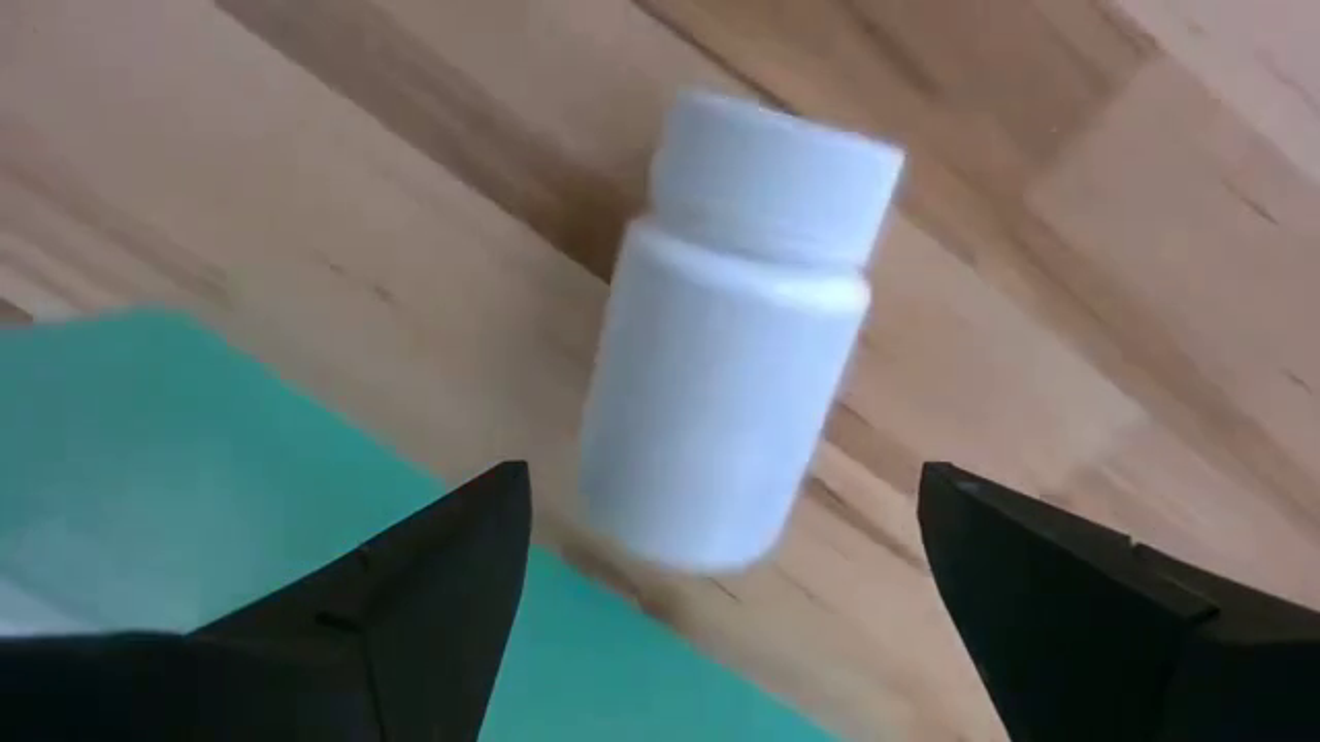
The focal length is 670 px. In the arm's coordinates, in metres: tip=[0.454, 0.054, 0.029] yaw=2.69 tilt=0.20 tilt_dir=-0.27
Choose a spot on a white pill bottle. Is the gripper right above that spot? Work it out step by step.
White pill bottle: pixel (735, 413)
Where the gripper would land: (736, 485)
Gap right in the image ≈ 0.000 m
Gap up in the image ≈ 0.014 m
Image right, in the arm's axes = (cos(yaw), sin(yaw)) = (cos(2.69), sin(2.69)) = (-0.900, 0.436)
Image up, in the arm's axes = (-sin(yaw), cos(yaw)) = (-0.436, -0.900)
Move = gap right × image right + gap up × image up = 0.000 × (-0.900, 0.436) + 0.014 × (-0.436, -0.900) = (-0.006, -0.013) m
New position = tip + move = (0.454, 0.054) + (-0.006, -0.013) = (0.448, 0.041) m
Length of the move = √((-0.006)² + (-0.013)²) = 0.014 m
Lined up (within 0.02 m)? 0.014 < 0.02, so yes
